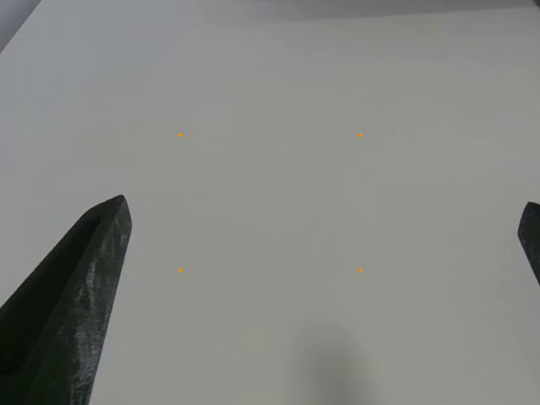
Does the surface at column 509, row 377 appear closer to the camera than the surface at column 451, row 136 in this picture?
Yes.
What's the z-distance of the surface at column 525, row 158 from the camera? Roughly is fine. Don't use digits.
Twenty-eight centimetres.
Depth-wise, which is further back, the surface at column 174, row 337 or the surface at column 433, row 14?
The surface at column 433, row 14.
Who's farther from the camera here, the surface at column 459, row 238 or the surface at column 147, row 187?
The surface at column 147, row 187.
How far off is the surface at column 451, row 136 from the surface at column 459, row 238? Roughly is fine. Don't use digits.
Eight centimetres.
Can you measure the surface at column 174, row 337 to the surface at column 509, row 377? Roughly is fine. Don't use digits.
Thirteen centimetres.
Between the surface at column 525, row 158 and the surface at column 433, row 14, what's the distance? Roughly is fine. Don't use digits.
Eighteen centimetres.
